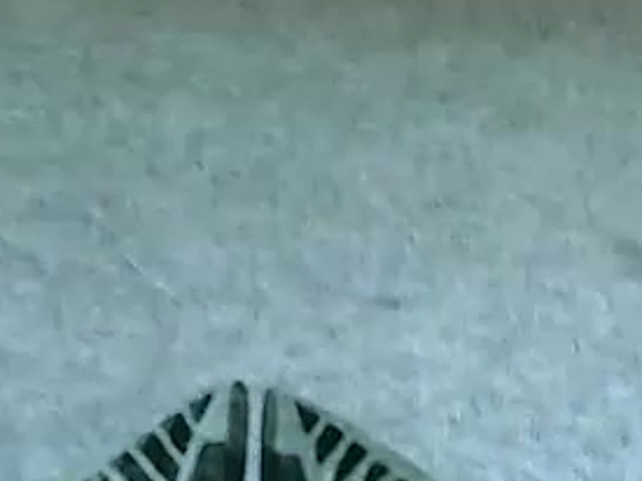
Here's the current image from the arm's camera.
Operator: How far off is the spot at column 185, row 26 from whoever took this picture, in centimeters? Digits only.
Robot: 42.3
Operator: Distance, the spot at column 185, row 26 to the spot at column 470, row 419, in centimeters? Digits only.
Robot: 20.3
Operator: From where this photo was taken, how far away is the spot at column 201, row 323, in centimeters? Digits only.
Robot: 32.5
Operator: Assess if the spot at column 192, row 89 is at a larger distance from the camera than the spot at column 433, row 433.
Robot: yes
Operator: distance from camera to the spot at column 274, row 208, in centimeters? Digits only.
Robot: 36.2
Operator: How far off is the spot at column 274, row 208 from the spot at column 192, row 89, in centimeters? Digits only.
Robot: 6.8
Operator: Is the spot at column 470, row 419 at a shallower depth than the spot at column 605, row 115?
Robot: yes
